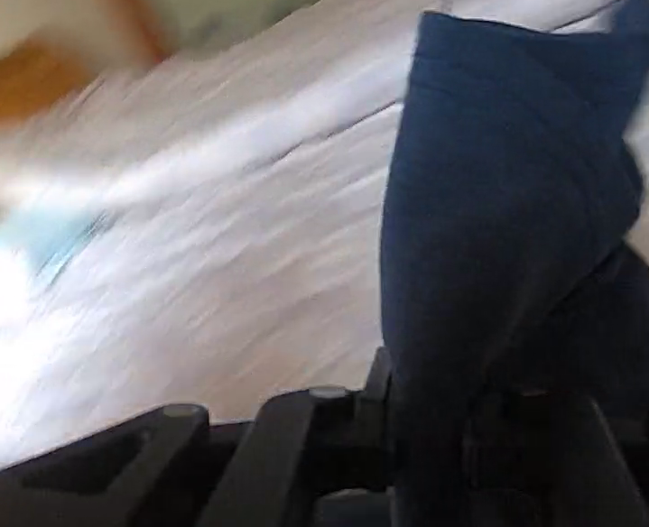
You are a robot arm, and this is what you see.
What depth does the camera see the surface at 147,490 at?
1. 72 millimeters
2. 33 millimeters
1
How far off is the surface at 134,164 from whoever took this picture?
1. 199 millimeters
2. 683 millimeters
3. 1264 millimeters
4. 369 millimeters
3
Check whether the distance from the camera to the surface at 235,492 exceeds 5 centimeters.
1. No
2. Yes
2
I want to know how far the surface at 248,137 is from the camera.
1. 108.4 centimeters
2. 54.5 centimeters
1
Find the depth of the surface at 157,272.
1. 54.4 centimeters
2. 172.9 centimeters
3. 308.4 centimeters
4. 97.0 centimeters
4
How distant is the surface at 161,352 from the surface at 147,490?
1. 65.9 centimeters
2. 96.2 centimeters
1
